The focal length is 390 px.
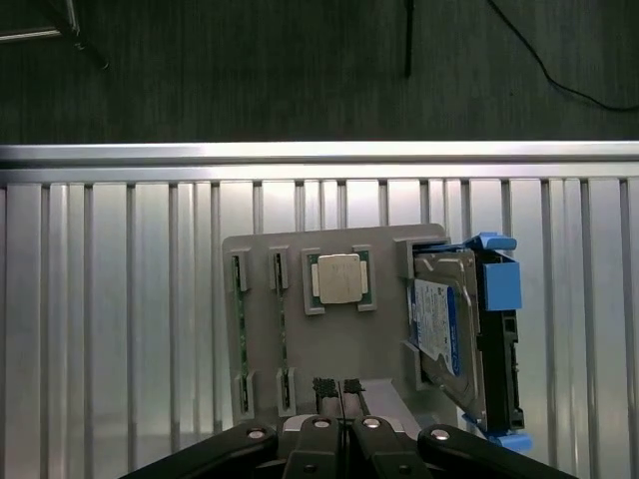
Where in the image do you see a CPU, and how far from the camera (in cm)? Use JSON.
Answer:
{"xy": [337, 276], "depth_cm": 35.0}

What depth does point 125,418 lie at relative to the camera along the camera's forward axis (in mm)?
361

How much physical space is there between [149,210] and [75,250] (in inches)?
3.09

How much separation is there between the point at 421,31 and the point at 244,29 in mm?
568

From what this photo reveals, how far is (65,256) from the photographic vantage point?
36.4 centimetres

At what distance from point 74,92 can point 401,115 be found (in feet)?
3.325

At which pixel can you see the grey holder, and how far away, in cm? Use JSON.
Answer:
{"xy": [339, 339], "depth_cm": 36.0}

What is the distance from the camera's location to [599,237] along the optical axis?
0.381m

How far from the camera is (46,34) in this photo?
3.588ft

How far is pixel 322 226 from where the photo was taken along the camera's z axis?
37.4 cm

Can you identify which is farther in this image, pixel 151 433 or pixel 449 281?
pixel 151 433

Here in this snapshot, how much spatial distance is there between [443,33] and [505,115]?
33.2cm

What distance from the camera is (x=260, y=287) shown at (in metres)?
0.360

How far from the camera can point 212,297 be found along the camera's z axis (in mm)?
368

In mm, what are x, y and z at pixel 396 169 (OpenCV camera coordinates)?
(75, -72, 378)

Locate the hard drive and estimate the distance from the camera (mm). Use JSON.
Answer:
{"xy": [444, 329], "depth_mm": 267}

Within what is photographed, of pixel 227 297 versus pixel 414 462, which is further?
pixel 227 297

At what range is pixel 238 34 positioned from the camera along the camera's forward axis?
1.223 metres

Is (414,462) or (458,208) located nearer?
(414,462)

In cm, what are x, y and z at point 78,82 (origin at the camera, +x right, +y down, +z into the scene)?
(-73.8, -49.7, 119.4)
